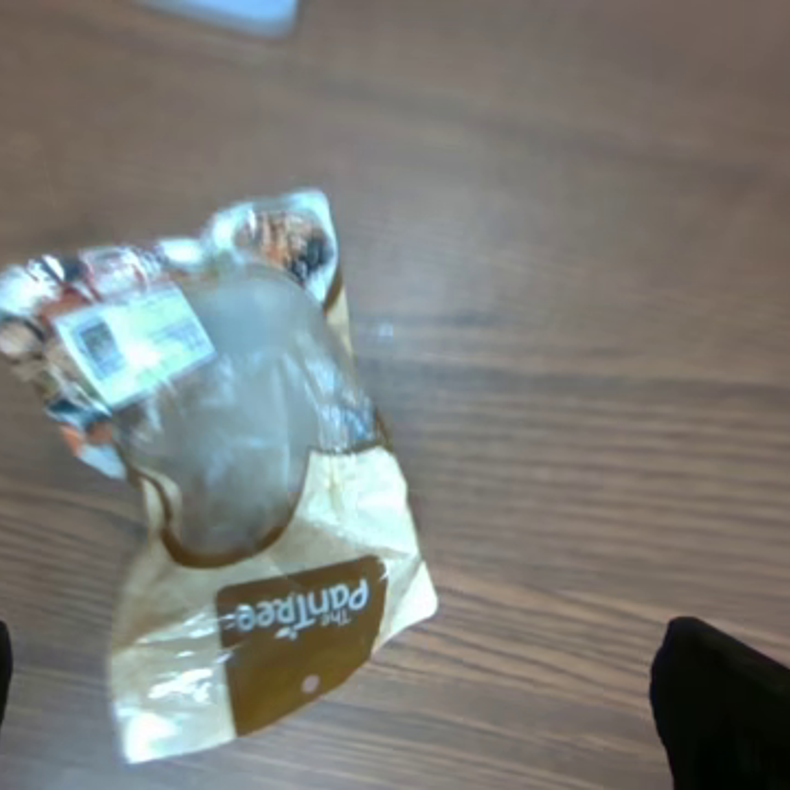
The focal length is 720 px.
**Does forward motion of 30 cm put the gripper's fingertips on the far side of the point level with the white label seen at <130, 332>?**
Yep.

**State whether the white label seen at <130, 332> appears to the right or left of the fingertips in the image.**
left

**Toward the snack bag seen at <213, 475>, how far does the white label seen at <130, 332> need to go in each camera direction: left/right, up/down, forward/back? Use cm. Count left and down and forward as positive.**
-2.9, 5.6, 1.9

